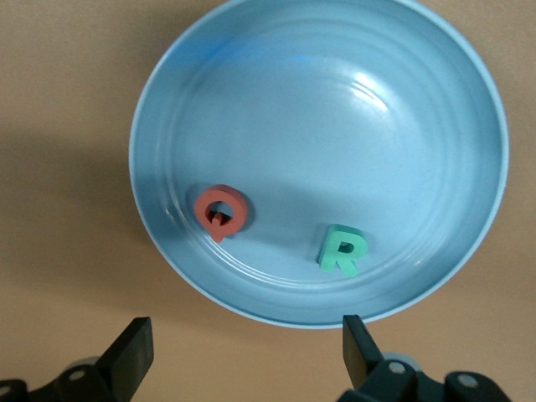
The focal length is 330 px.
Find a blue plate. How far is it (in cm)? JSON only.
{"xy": [353, 113], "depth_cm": 17.4}
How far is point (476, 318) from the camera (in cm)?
22.9
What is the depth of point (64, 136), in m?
0.201
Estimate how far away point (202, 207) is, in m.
0.202
